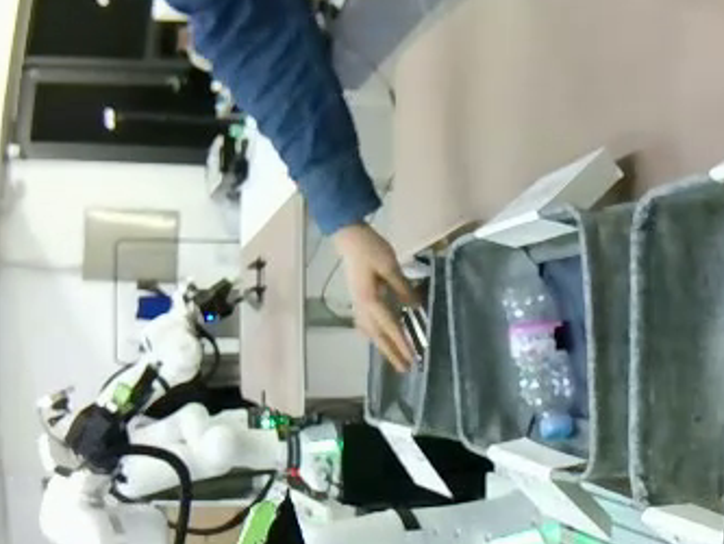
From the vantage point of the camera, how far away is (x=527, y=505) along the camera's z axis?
110.9 centimetres

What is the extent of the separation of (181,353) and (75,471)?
117.2 cm

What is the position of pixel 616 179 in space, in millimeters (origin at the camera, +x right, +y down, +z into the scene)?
(233, -87, 704)

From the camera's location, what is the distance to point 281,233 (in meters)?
2.438

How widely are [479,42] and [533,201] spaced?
0.417 m

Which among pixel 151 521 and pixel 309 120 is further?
pixel 151 521

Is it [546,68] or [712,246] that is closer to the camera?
[712,246]

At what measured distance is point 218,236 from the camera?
623.0cm

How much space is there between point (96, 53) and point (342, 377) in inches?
160.26

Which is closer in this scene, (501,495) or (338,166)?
(338,166)

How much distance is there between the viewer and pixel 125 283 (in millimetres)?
5998

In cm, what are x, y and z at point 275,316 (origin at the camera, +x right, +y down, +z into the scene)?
(-27.1, 13.5, 245.2)

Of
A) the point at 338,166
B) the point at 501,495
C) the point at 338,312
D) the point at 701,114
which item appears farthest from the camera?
the point at 338,312

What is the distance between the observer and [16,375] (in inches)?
223.40

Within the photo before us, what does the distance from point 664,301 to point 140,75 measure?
6.070 metres

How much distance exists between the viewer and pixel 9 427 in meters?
5.623

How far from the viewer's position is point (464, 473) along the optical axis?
988 mm

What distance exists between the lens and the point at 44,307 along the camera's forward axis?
578.2 centimetres

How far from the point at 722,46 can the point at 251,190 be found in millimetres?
2521

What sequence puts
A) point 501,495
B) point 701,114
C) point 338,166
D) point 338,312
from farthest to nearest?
point 338,312
point 501,495
point 338,166
point 701,114

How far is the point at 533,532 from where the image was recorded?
1.065m

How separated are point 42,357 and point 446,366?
18.090 ft

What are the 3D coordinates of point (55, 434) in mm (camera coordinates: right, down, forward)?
(-474, 238, 1139)
